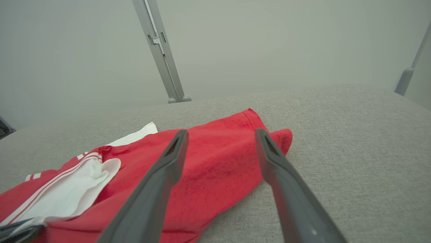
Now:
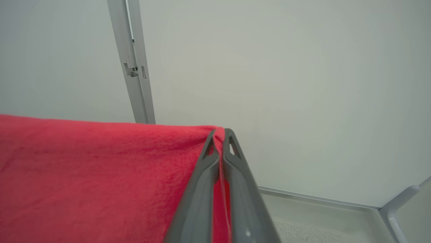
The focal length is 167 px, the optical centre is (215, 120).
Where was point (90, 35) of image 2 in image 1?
[118, 20]
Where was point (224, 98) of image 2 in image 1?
[227, 35]
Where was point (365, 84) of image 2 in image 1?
out of view
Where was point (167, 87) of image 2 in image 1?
[183, 42]
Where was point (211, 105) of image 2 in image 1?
[220, 46]
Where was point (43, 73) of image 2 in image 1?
[87, 66]
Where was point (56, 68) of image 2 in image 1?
[96, 58]
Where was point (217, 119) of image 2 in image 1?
[227, 57]
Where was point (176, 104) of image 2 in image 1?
[192, 56]
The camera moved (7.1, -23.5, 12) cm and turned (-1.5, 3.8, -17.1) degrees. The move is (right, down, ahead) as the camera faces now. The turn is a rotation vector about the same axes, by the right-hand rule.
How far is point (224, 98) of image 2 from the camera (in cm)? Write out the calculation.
Match in image 1: (227, 35)
Lens distortion: small
Without the rotation = (227, 35) rotated by (1.5, -3.8, 17.1) degrees = (241, 36)
Disparity in y = 36 - 98 = -62 px
Pixels from centre = 36 - 120 = -84 px
Depth = (focal length * move down - pixels from centre * move ahead) / disparity = (167 * (-23.5) - (-84) * 12) / (-62) = (-3924.5 - (-1008)) / (-62) = -2916.5 / (-62) = 47.0 cm
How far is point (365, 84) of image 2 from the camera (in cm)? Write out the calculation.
Match in image 1: out of view, so can't triangulate
Depth ~ 40.2 cm
